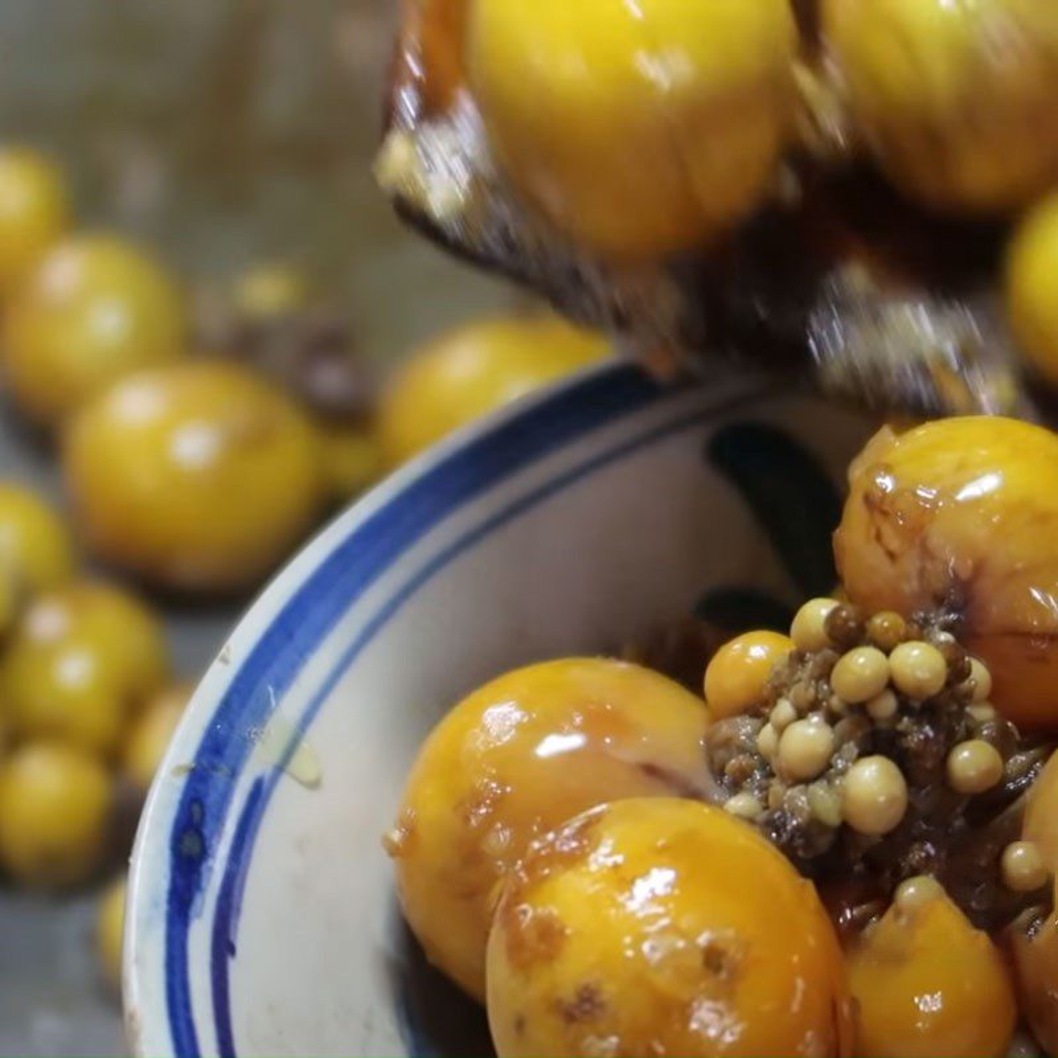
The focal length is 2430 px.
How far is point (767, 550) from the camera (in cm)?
25.7
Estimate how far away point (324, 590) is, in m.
0.23
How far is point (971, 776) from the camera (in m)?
0.19
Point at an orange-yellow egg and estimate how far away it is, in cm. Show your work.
Location: (528, 786)
Edges: (401, 899), (657, 675)
Span in the image = √((657 − 401)² + (899 − 675)²) = 340 px
Physical span ≈ 2.9 cm
Distance = focal length × physical span ÷ span in the image = 2430 × 2.9 ÷ 340 = 20.7 cm
